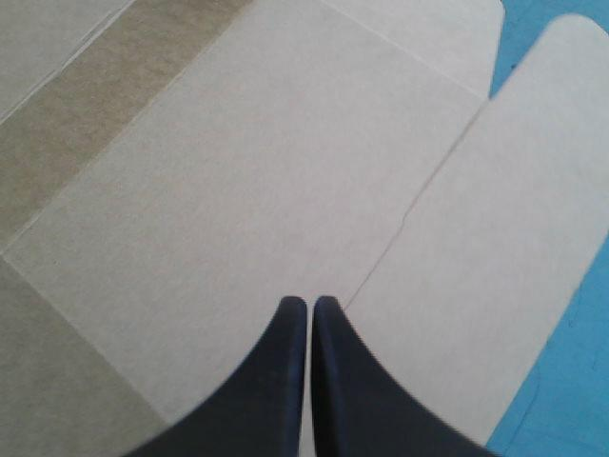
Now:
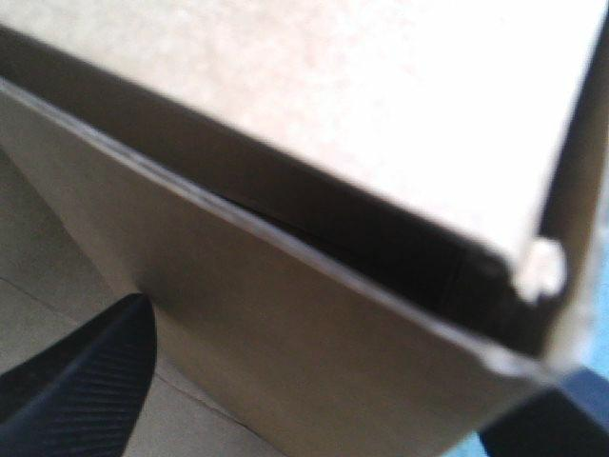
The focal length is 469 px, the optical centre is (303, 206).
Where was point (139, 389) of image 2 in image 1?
on the gripper
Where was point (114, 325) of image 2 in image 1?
on the gripper
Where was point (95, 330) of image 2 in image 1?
on the gripper
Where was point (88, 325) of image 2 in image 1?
on the gripper
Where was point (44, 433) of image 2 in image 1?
on the gripper
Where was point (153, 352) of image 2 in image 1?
on the gripper
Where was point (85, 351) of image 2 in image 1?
on the gripper
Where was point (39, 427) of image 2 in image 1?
on the gripper
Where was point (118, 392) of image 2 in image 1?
on the gripper
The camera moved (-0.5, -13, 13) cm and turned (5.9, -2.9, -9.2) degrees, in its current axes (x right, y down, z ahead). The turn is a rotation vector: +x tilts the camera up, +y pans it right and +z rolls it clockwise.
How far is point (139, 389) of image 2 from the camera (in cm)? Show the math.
In image 1: it moves with the camera, so can't triangulate
Depth by eye ≈ 11.2 cm
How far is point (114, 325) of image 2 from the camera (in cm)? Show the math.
In image 1: it moves with the camera, so can't triangulate
Depth by eye ≈ 9.9 cm
